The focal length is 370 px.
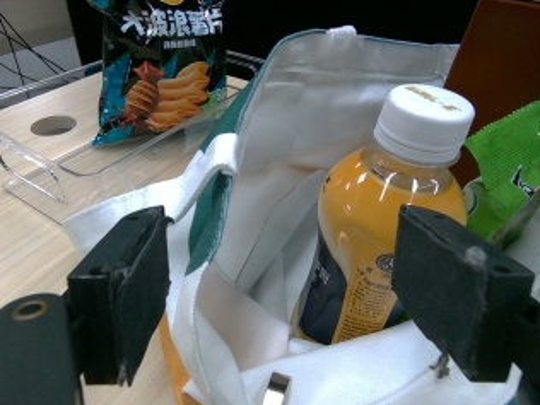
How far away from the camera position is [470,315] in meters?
0.072

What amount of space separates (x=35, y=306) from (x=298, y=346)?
14.9 cm

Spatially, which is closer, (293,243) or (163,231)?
(163,231)

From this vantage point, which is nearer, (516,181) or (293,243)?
(516,181)

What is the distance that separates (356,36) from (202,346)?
240mm

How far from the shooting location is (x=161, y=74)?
0.338m

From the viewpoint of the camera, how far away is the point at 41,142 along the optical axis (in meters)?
0.389

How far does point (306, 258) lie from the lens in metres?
0.286

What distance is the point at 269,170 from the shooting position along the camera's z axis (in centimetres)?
32.0

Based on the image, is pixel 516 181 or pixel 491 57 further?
pixel 491 57

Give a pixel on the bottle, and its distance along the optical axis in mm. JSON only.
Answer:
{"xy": [376, 211], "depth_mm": 142}

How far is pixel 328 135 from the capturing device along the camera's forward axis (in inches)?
12.43

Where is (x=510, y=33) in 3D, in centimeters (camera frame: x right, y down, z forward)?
(11.6, -8.2, 18.5)

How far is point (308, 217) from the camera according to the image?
1.041ft

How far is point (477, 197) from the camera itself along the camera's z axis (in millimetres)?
159

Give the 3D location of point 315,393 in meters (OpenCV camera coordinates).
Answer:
(0.019, 0.083, 0.160)

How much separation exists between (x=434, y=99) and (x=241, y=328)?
0.140m

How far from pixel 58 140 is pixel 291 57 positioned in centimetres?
28.3
